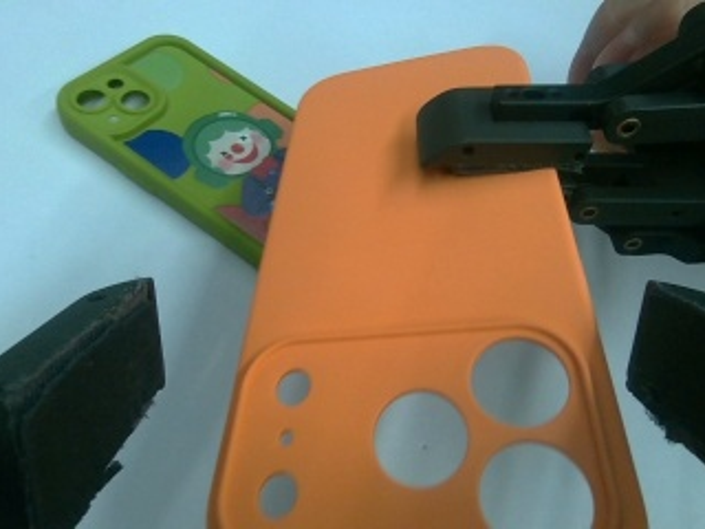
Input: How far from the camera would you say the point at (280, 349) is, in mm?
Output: The estimated depth of the point at (280, 349) from the camera is 110 millimetres.
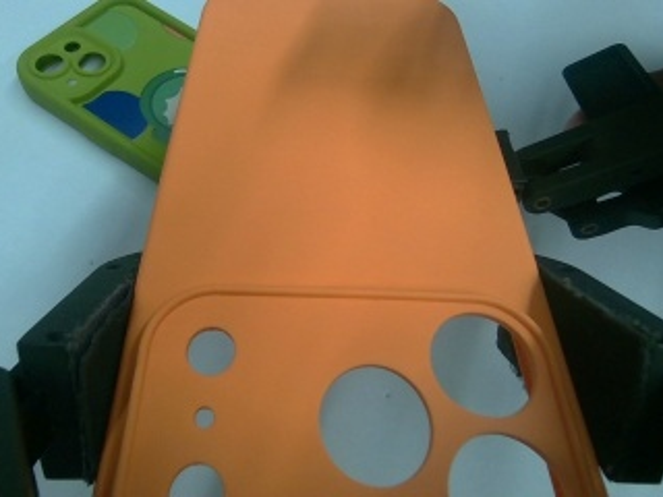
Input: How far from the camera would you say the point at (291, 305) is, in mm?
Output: The estimated depth of the point at (291, 305) from the camera is 71 millimetres.
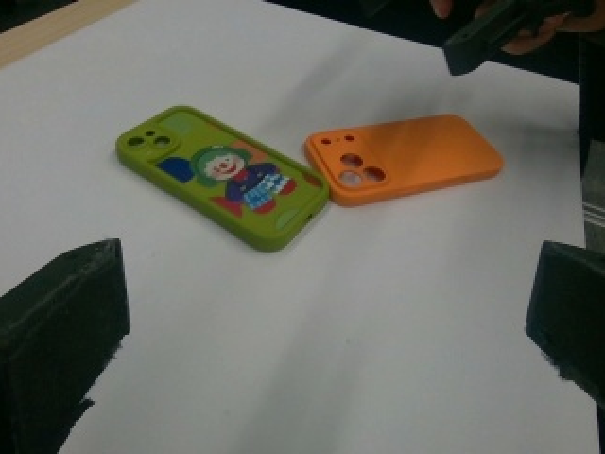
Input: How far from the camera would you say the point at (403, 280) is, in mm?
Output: The estimated depth of the point at (403, 280) from the camera is 253 millimetres.
